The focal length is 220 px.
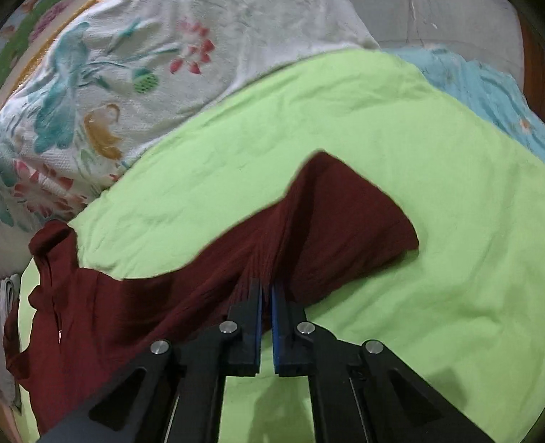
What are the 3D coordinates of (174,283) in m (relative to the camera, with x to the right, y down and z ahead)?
(-0.088, 0.056, 0.181)

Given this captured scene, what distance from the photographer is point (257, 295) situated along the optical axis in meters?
0.102

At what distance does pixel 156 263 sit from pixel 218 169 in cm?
12.9

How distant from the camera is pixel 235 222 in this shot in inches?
7.80

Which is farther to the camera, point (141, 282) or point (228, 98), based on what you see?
point (228, 98)

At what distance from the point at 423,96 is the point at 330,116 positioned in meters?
0.162

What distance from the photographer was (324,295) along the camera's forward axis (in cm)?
13.3

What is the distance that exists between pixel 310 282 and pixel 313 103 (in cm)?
24.6

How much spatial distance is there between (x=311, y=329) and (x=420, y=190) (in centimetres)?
14.5

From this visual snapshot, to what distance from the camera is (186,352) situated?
0.065 meters

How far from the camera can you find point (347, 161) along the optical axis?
19.8 cm

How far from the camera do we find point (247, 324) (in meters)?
0.082

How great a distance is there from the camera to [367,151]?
0.647 ft

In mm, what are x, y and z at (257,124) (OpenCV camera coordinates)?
(-20, -132, 281)

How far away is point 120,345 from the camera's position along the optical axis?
157mm

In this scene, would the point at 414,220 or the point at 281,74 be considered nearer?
the point at 414,220

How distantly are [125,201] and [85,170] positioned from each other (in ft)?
0.545

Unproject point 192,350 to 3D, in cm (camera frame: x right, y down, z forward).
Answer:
(-2.8, 4.6, 6.5)

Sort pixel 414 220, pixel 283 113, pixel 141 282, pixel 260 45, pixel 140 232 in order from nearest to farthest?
pixel 414 220, pixel 141 282, pixel 140 232, pixel 283 113, pixel 260 45

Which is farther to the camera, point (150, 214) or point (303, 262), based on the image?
point (150, 214)

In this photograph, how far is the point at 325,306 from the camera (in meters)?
0.132

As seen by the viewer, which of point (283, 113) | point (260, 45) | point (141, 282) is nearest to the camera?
point (141, 282)

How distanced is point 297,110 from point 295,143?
0.238ft
